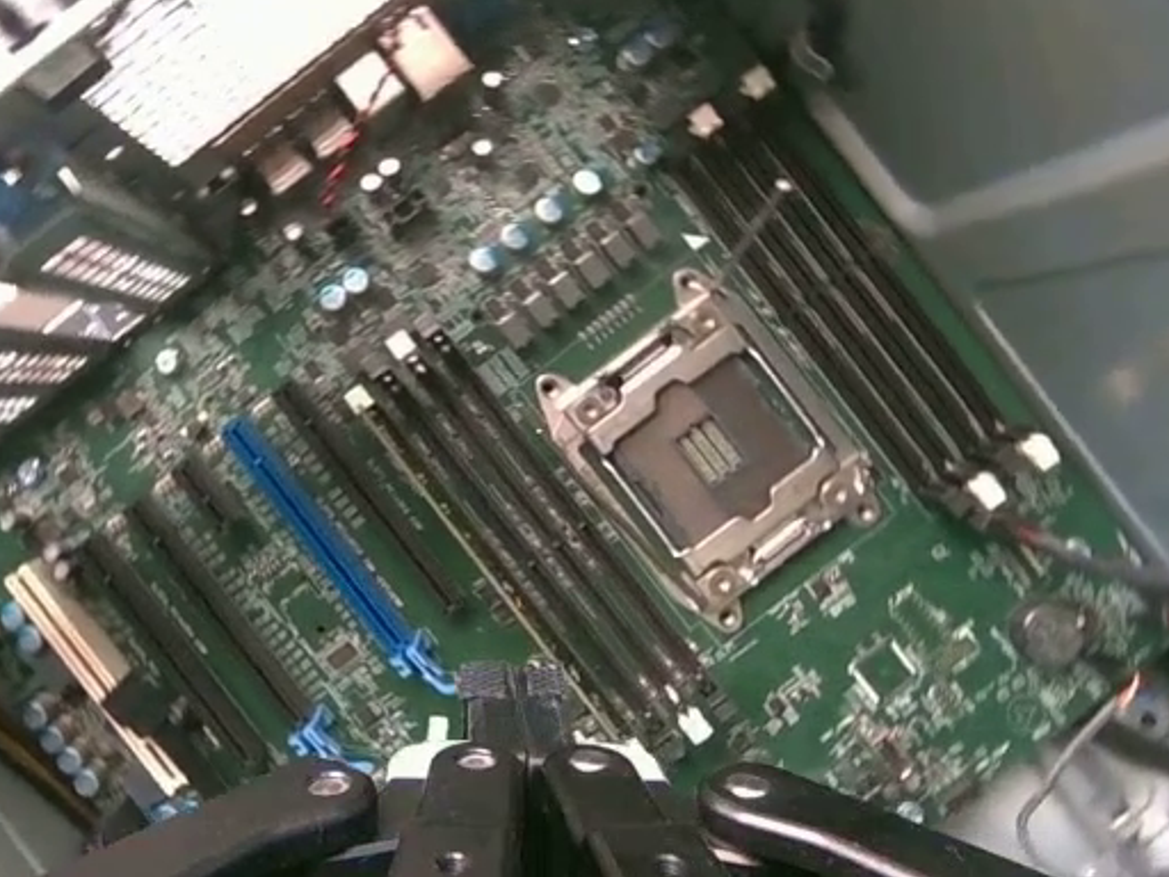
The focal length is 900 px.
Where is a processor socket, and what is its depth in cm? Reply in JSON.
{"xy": [699, 432], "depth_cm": 29.2}
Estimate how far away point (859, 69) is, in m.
0.262
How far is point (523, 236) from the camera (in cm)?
28.6
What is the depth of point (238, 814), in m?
0.094
